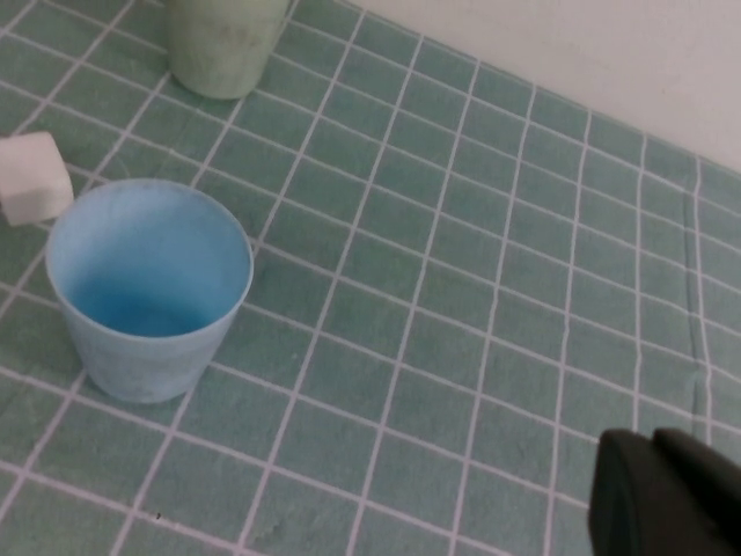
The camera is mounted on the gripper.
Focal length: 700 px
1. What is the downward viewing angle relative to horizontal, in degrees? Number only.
51
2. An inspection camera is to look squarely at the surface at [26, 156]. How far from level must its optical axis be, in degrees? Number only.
85
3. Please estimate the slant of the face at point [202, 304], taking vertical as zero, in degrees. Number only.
5
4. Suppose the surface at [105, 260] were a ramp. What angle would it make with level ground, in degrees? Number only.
81
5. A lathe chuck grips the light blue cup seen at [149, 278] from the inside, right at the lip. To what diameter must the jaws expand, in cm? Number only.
7
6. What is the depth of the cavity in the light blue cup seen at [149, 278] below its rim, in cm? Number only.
9
